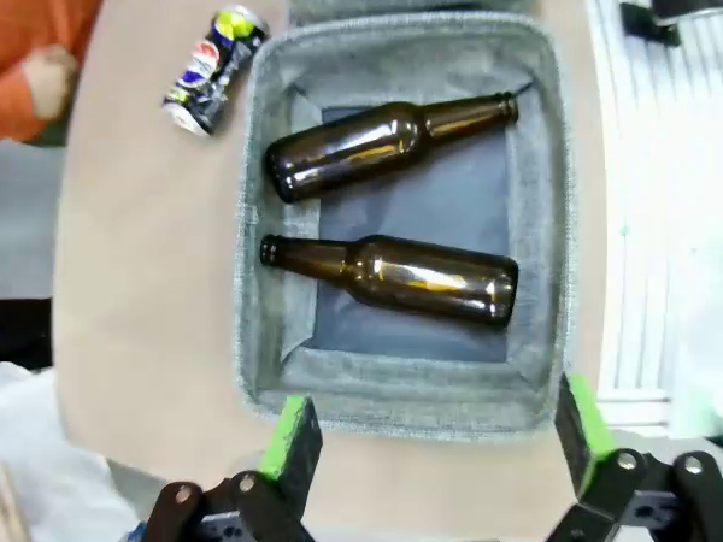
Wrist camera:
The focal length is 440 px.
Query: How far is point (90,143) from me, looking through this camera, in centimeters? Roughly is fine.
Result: 45
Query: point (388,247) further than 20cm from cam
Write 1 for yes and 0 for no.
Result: 1
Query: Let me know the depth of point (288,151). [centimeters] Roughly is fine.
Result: 31
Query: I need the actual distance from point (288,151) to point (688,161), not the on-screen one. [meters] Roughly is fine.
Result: 0.47
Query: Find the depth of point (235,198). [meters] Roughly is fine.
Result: 0.39
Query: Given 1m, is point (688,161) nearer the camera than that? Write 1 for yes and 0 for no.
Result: 1
